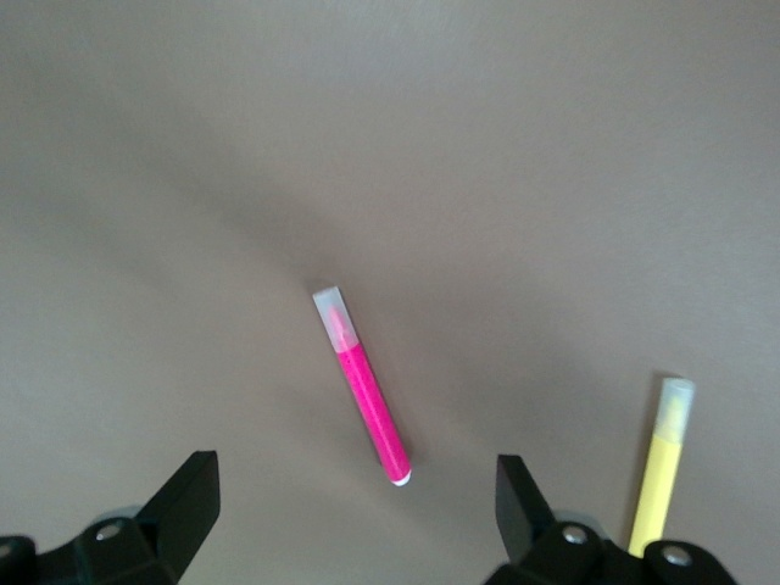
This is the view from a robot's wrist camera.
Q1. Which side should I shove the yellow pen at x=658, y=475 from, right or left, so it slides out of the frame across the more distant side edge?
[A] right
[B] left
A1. A

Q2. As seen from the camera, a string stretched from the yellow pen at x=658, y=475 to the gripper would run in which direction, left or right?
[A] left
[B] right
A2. A

